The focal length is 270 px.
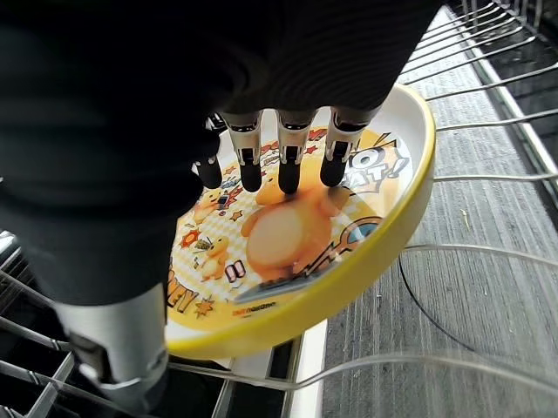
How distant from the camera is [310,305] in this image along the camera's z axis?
4.11 inches

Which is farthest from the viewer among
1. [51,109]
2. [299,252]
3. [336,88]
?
[299,252]

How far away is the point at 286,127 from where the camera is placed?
146 millimetres

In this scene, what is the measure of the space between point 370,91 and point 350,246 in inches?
2.63

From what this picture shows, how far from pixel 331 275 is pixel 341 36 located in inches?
2.91

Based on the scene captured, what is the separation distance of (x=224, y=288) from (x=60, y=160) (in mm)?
113

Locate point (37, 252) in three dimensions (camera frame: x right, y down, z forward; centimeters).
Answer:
(-4.1, 0.5, 4.9)

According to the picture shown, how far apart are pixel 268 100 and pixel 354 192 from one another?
0.079 meters

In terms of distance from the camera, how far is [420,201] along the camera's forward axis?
11.0cm

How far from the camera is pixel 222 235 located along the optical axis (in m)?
0.176

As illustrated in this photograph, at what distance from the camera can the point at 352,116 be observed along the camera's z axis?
118 millimetres

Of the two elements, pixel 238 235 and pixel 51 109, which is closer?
pixel 51 109

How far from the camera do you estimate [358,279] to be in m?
0.103

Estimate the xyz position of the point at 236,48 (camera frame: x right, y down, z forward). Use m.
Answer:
(-0.007, -0.038, 0.060)

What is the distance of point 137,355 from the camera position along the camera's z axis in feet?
0.253

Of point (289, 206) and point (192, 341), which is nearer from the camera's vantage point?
point (192, 341)

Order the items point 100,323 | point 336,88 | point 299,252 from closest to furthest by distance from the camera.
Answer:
point 100,323, point 336,88, point 299,252

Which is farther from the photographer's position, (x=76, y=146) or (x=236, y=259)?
(x=236, y=259)

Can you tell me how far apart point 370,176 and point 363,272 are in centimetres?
7.1

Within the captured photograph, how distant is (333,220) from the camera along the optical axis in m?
0.144

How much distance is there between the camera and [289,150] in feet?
0.546

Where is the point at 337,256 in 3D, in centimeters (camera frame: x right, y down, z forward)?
(3.2, 1.5, 12.4)

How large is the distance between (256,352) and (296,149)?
0.111m
